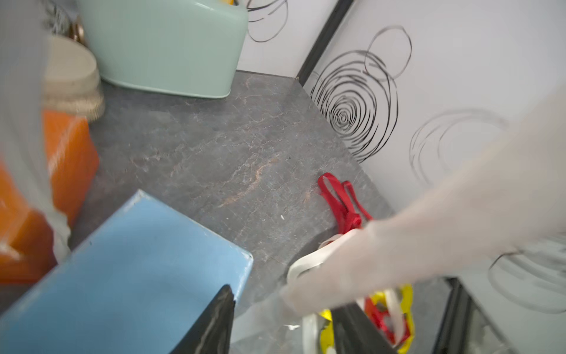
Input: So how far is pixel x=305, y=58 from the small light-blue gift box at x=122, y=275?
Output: roughly 71.8 centimeters
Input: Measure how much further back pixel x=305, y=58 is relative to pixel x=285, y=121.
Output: Looks like 15.6 centimeters.
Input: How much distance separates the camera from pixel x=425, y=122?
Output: Roughly 49.5 centimeters.
